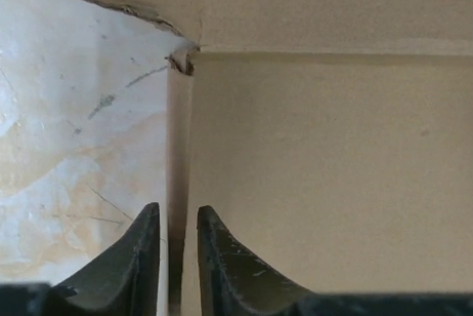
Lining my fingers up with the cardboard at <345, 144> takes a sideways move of 7.1 cm right.
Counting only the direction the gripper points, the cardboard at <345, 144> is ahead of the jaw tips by 4.0 cm.
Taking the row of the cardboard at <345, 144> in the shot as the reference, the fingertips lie below it.
